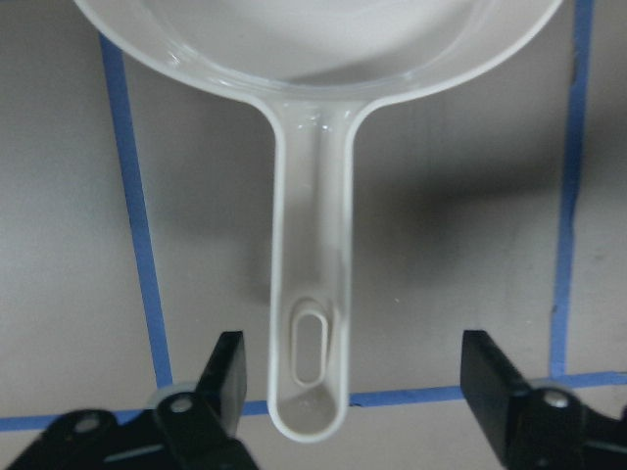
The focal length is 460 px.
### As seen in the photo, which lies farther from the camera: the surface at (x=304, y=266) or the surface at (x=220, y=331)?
surface at (x=220, y=331)

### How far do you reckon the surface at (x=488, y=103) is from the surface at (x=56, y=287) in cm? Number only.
25.7

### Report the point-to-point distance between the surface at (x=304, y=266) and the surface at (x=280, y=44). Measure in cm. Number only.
11.2

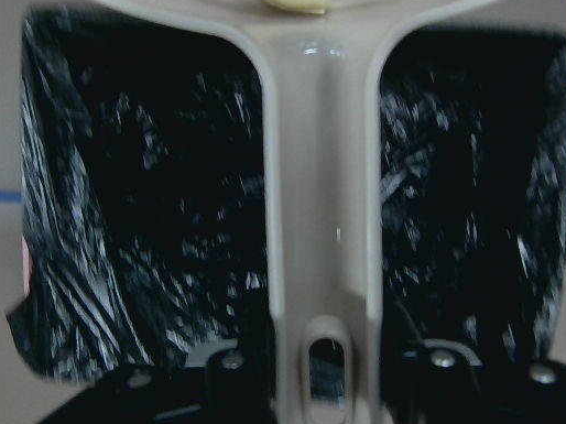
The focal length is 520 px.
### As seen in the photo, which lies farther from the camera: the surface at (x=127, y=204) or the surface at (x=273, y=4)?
surface at (x=127, y=204)

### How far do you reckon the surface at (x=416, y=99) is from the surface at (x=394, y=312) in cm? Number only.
20.9

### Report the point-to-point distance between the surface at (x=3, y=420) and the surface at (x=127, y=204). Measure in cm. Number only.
26.8

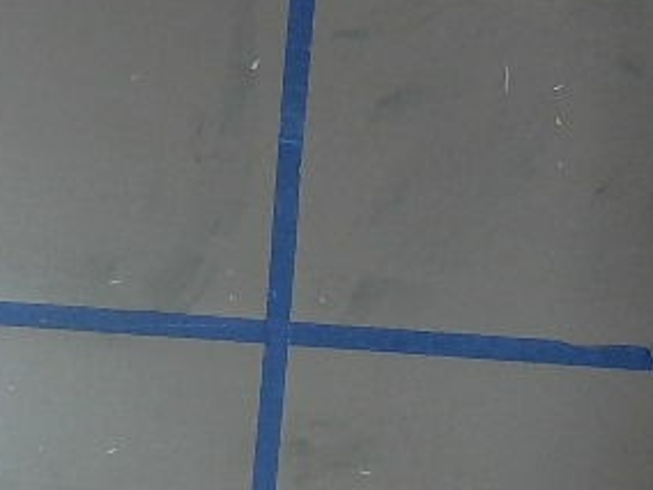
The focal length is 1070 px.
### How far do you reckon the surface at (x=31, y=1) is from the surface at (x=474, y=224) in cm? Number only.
19.6

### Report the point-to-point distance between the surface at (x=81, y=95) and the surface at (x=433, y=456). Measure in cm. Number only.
20.5

